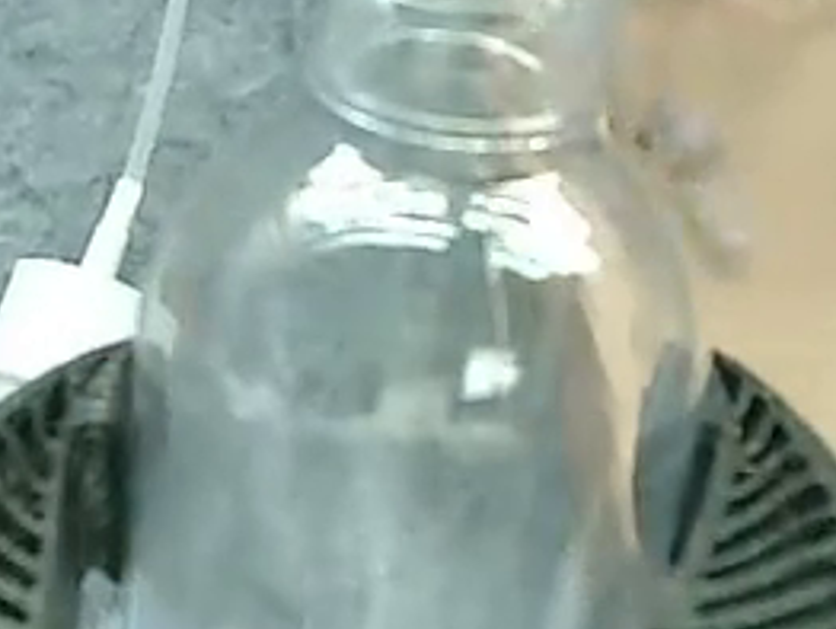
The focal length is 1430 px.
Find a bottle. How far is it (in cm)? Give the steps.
Position in the image: (416, 368)
Edge pixels: (136, 369), (697, 387)
Size in the image = sqrt((697 - 136)^2 + (387 - 369)^2) = 561 px
Real size: about 4.3 cm
Depth = focal length * real size / size in the image = 1430 * 4.3 / 561 = 11.0 cm
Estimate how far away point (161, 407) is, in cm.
10.9
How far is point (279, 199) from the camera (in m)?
0.106
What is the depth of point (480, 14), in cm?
10.3
